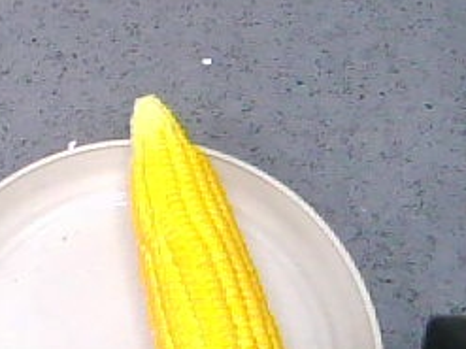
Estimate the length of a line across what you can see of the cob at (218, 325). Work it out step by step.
True span ≈ 4.6 cm
Edge pixels: (156, 345), (269, 309)
Span in pixels = √((269 - 156)² + (345 - 309)²) = 119 px
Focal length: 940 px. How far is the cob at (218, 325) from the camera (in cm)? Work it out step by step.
Distance = focal length · true span / span in pixels = 940 · 4.6 / 119 = 36.3 cm
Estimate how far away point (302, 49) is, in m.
0.49
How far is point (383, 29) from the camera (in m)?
0.49
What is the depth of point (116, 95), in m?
0.47
